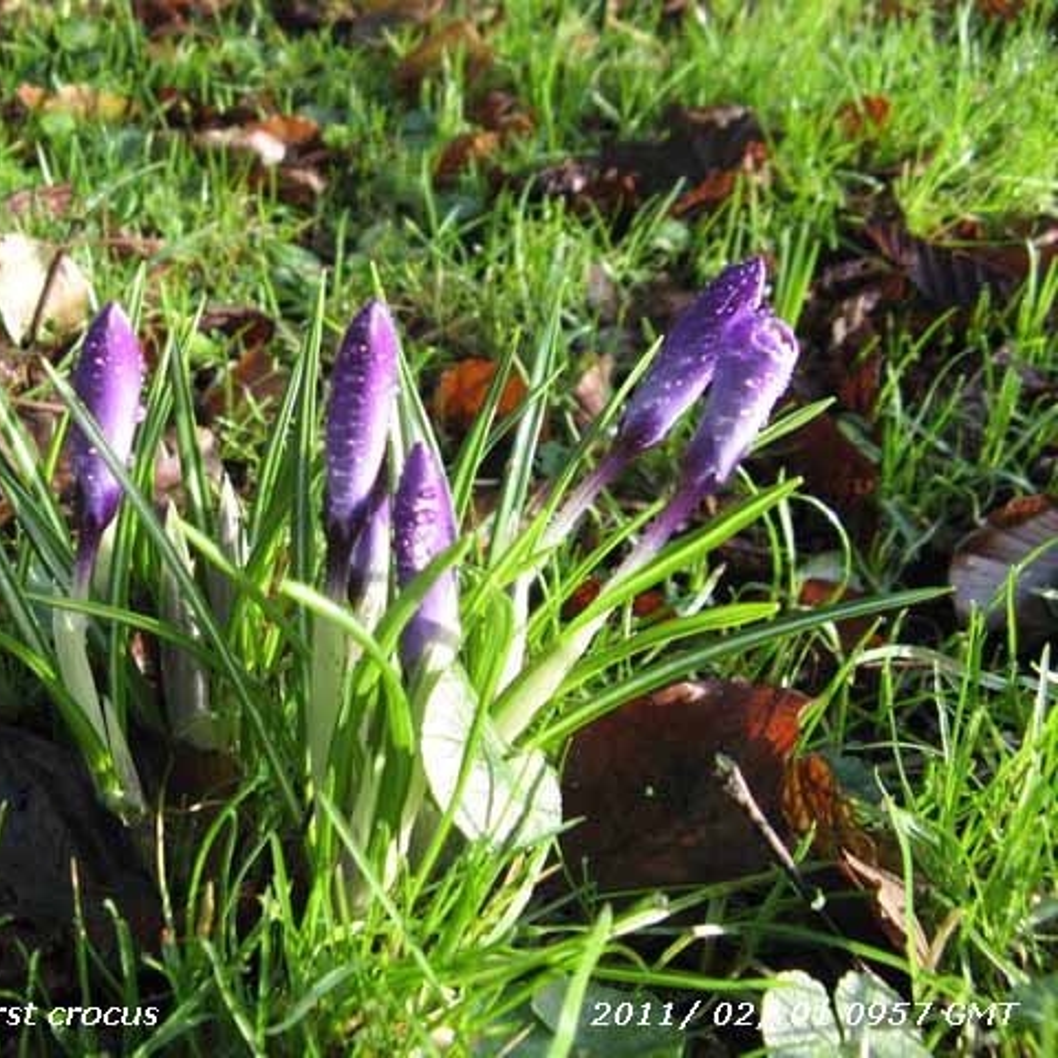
Please work out how wide the purple crocus bud near (113, 419) is. Tell me briefly.
It measures about 0.008 meters.
Please identify which of the crocus flower near (358, 430) and the fallen leaf near (677, 785) is nearest the camera. Tell me briefly.
Pretty sure it's the crocus flower.
How wide is the fallen leaf near (677, 785) where the fingers would close on it? Tell me briefly.
Just about 0.044 meters.
Give the 3D distance separating the fallen leaf near (677, 785) and the purple crocus bud near (113, 419). Tell me briefly.
roughly 0.102 meters
